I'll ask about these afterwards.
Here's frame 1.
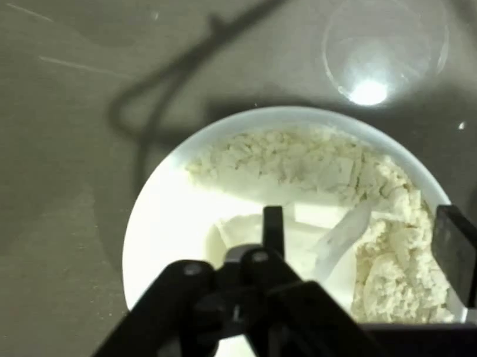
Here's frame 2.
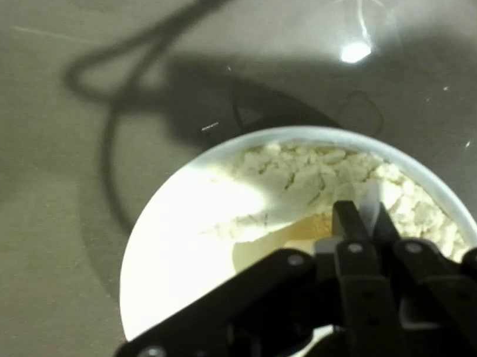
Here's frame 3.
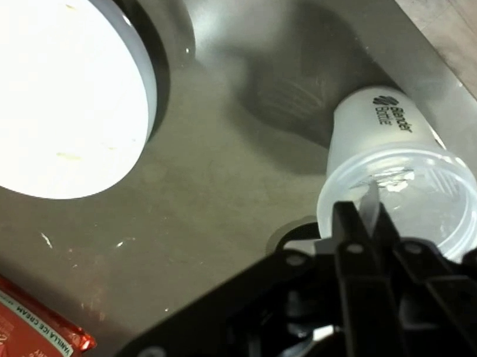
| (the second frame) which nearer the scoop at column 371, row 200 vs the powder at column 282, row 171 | the scoop |
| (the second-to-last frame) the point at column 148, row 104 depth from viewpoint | 0.251 m |
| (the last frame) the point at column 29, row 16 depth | 0.271 m |
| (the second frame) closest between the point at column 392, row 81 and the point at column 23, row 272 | the point at column 392, row 81 |
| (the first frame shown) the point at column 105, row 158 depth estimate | 0.291 m |
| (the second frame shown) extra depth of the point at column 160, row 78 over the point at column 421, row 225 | 0.070 m |
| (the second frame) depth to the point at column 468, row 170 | 0.224 m |
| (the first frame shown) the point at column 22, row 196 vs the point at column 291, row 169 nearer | the point at column 291, row 169 |
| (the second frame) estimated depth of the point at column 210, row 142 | 0.248 m |
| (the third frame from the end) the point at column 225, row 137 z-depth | 0.197 m |
